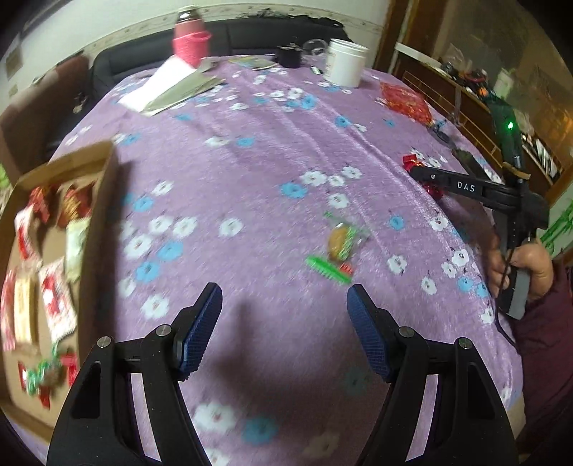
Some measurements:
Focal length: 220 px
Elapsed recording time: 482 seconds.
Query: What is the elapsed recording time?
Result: 482 seconds.
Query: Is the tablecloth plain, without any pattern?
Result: No, it has a floral pattern.
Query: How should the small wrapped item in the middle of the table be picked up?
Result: Grip it gently, without crushing it.
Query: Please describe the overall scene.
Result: A table covered with a purple floral cloth fills most of the view, with a small wrapped item near its middle and a box of wrapped items on the left. Two black gripper fingers extend from the bottom edge, and a hand on the right holds a black gripping device over another wrapped item. A white container, papers and a red object stand toward the far end of the table.
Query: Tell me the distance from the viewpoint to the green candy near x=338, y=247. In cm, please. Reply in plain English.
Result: The distance between the lens and the green candy near x=338, y=247 is 16.3 centimetres.
